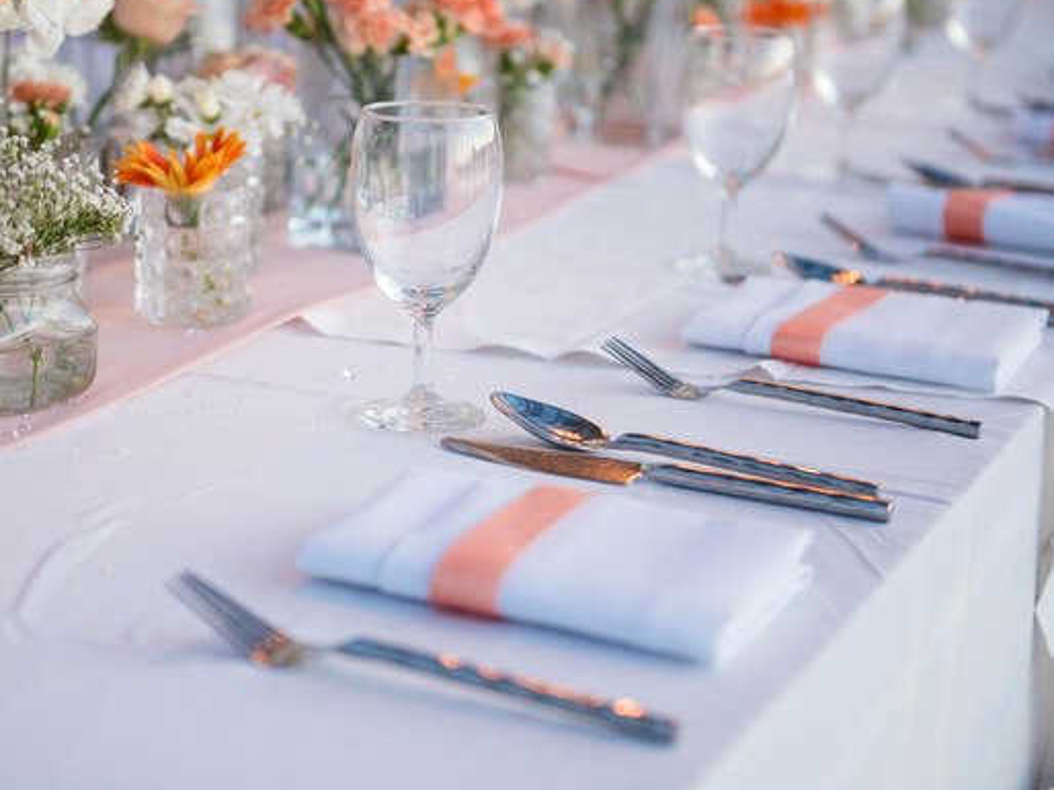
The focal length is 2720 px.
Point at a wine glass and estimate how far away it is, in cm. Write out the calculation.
Position in the image: (425, 230)
Endpoints: (421, 427), (429, 103)
Apparent size = √((429 - 421)² + (427 - 103)²) = 324 px
Actual size ≈ 15.3 cm
Depth = focal length · actual size / apparent size = 2720 · 15.3 / 324 = 128.4 cm
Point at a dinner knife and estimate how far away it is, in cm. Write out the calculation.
Position in the image: (671, 477)
Endpoints: (446, 444), (893, 509)
Apparent size = √((893 - 446)² + (509 - 444)²) = 452 px
Actual size ≈ 20.6 cm
Depth = focal length · actual size / apparent size = 2720 · 20.6 / 452 = 124.0 cm
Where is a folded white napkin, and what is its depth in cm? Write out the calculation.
Position in the image: (577, 561)
Endpoints: (306, 540), (798, 589)
Apparent size = √((798 - 306)² + (589 - 540)²) = 494 px
Actual size ≈ 19.8 cm
Depth = focal length · actual size / apparent size = 2720 · 19.8 / 494 = 109.0 cm
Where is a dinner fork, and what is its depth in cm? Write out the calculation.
Position in the image: (402, 657)
Endpoints: (169, 587), (677, 731)
Apparent size = √((677 - 169)² + (731 - 587)²) = 528 px
Actual size ≈ 20.2 cm
Depth = focal length · actual size / apparent size = 2720 · 20.2 / 528 = 104.1 cm
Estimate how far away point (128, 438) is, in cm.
131.4
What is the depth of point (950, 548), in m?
1.235
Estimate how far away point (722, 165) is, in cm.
171.6
